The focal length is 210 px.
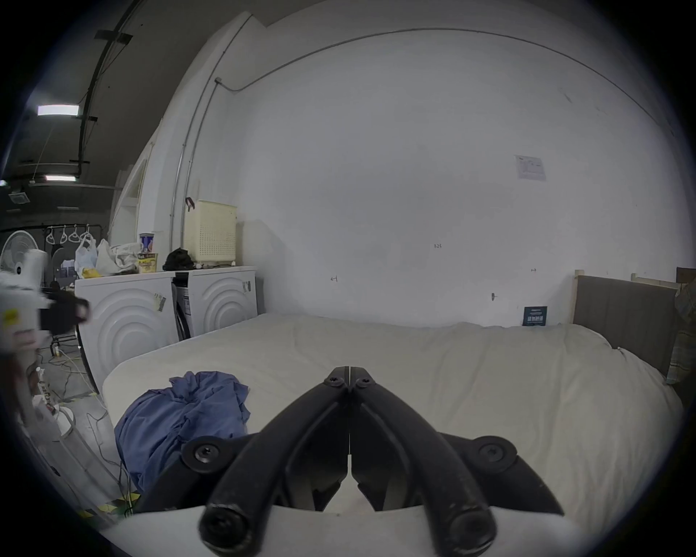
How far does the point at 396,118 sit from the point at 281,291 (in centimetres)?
150.6

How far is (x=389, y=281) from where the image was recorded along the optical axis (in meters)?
1.201

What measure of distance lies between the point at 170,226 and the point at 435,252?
85.51 inches

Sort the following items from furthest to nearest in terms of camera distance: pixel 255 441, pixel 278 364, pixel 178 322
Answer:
pixel 178 322
pixel 278 364
pixel 255 441

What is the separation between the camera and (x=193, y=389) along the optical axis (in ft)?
1.348

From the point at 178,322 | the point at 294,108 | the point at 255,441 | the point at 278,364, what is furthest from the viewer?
the point at 294,108

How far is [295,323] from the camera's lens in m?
1.129

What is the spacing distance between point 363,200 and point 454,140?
0.720 meters

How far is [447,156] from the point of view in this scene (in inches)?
39.82

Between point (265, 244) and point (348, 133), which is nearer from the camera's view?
point (348, 133)

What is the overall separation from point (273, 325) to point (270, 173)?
123.0cm

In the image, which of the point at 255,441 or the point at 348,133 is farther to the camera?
the point at 348,133

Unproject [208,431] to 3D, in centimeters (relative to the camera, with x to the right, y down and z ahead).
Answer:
(-29.6, 32.5, 29.0)

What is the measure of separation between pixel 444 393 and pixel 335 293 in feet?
3.175

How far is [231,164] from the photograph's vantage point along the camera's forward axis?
169.3 cm

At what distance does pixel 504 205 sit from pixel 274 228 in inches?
61.97

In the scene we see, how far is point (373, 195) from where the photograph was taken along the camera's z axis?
120.3 centimetres

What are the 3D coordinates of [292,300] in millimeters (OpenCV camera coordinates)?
(-405, 156, 1473)

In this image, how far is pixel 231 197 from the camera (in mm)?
1698

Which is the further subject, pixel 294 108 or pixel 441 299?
pixel 294 108

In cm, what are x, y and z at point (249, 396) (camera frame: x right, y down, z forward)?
(-26.7, 31.8, 45.9)

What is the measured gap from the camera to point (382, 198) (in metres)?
1.182

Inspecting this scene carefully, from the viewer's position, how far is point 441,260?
1084 millimetres
